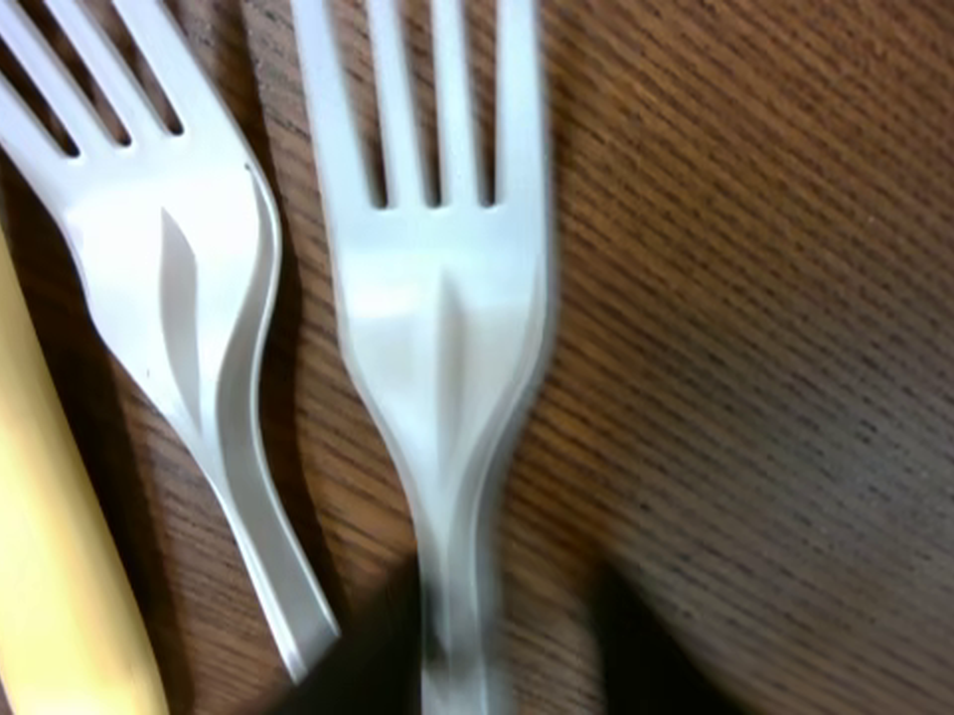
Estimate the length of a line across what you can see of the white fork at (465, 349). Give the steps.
Real span ≈ 2.7 cm
Edges: (346, 361), (550, 342)
Apparent span = √((550 - 346)² + (361 - 342)²) = 205 px
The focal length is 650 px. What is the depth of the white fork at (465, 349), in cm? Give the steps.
Distance = focal length · real span / apparent span = 650 · 2.7 / 205 = 8.6 cm
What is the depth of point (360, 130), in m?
0.077
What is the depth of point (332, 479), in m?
0.094
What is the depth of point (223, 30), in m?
0.075
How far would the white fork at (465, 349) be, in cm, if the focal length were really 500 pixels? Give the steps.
Distance = focal length · real span / apparent span = 500 · 2.7 / 205 = 6.6 cm
